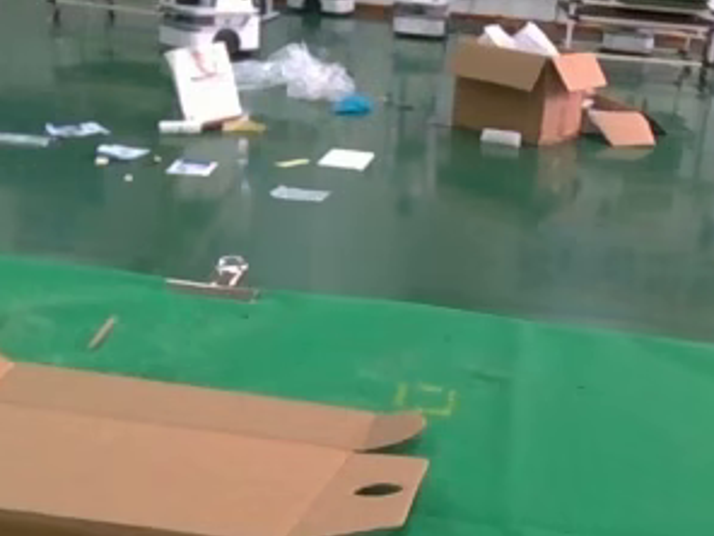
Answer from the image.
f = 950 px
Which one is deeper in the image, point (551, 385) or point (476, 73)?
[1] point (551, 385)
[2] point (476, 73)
2
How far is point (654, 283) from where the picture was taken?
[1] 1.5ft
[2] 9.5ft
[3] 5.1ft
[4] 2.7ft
2
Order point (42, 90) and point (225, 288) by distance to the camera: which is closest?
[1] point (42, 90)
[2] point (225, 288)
2
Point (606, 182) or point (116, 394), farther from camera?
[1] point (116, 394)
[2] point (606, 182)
2
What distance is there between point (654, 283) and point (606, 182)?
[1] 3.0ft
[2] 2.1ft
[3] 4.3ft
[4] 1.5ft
1
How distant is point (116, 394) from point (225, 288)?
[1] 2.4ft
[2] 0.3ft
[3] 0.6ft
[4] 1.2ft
3
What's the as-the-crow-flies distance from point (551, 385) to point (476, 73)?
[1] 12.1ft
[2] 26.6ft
1
